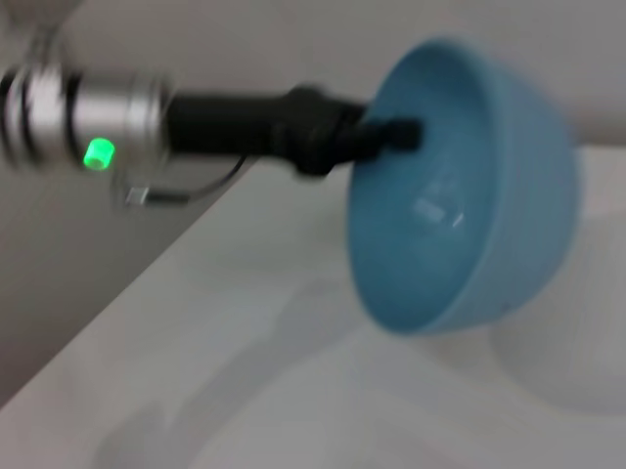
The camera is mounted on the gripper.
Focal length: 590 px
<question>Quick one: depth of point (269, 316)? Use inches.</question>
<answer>20.3</answer>
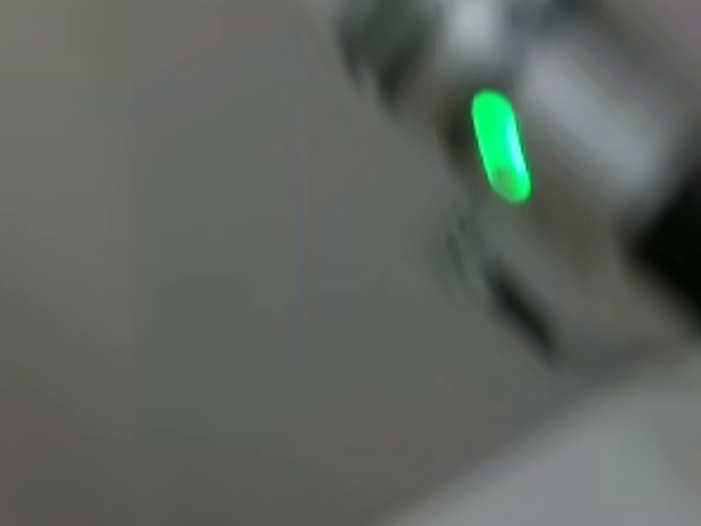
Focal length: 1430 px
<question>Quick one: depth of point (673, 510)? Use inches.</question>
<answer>23.4</answer>
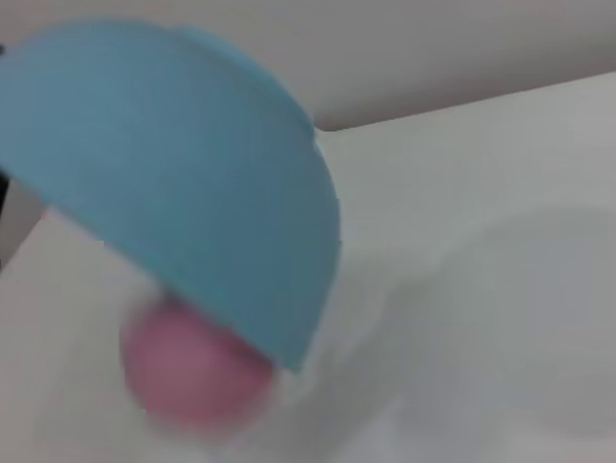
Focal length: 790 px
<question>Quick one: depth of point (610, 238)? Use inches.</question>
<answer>14.5</answer>
